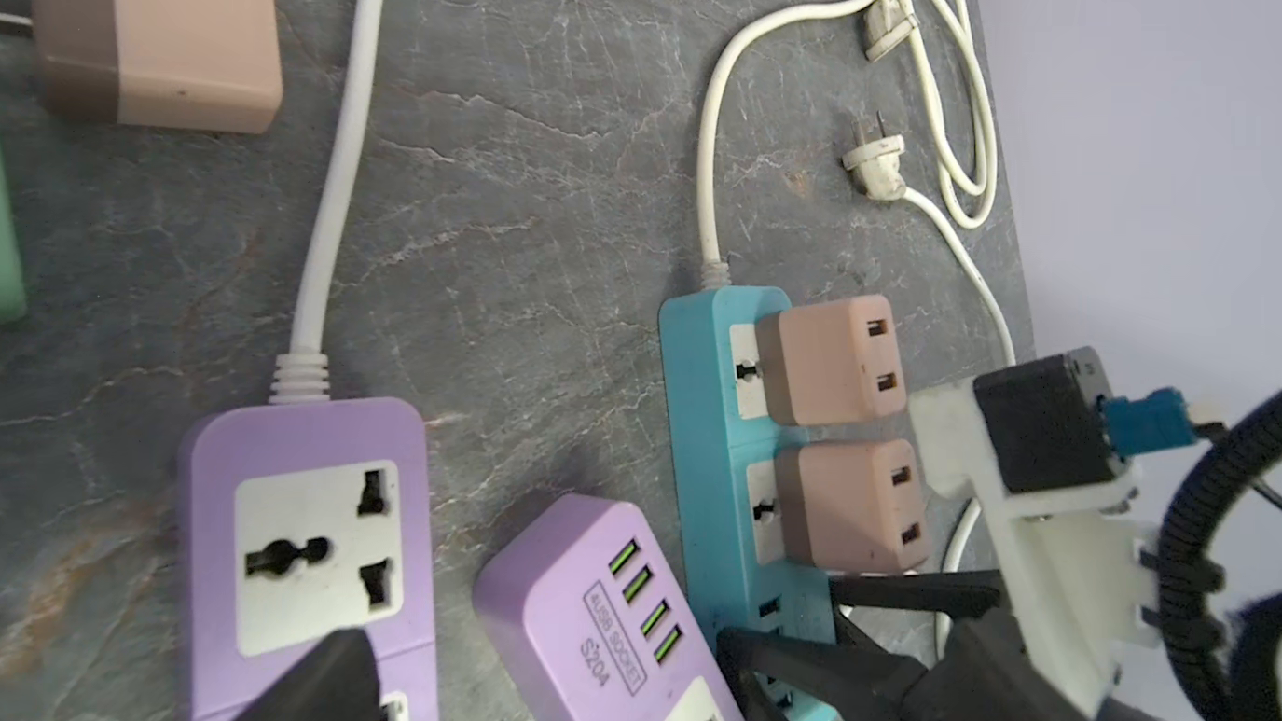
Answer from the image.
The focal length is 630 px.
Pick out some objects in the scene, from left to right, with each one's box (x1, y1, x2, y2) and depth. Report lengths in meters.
1. white power plug: [235, 461, 404, 657], 0.144 m
2. white power plug: [841, 134, 908, 201], 0.347 m

